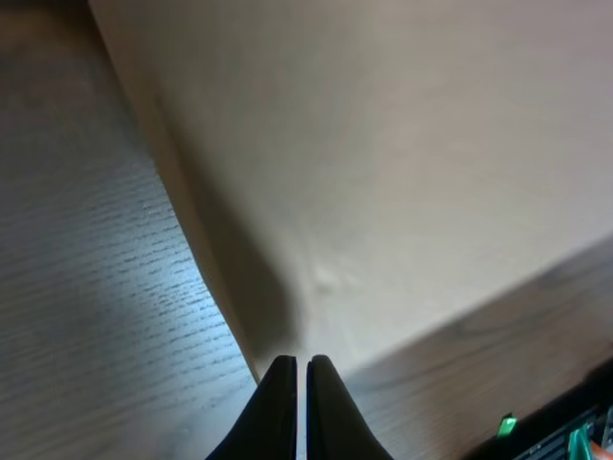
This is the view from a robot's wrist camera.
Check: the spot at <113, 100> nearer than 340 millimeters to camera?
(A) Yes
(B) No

(A) Yes

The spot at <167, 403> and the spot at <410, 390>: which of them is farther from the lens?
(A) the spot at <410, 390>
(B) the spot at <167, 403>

(A) the spot at <410, 390>

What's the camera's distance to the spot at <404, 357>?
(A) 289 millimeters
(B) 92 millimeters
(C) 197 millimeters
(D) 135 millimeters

(A) 289 millimeters

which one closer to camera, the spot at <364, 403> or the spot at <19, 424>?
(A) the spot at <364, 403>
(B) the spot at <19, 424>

(B) the spot at <19, 424>

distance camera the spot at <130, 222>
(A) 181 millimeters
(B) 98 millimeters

(A) 181 millimeters

